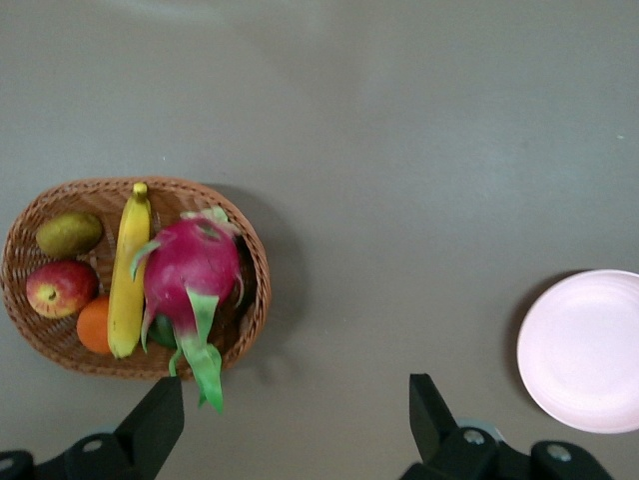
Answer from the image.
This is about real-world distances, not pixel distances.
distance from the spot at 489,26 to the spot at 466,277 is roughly 29.9 centimetres
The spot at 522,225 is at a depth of 46.7 centimetres.
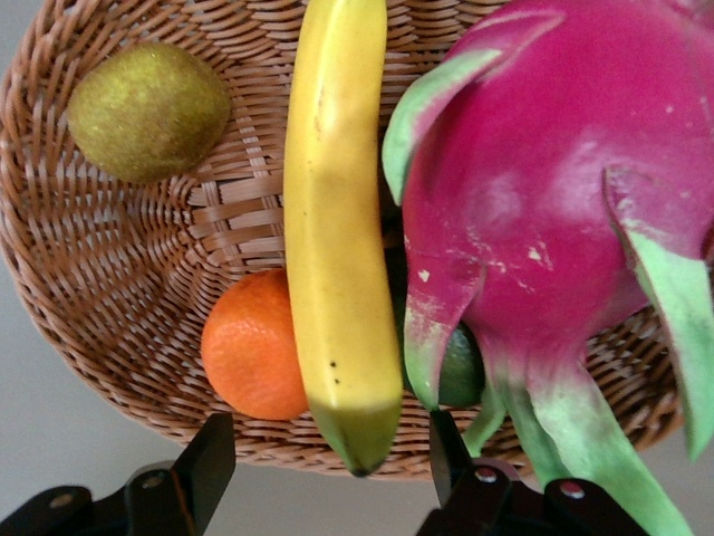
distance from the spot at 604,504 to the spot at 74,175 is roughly 26.0 centimetres
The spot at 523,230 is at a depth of 11.6 centimetres.
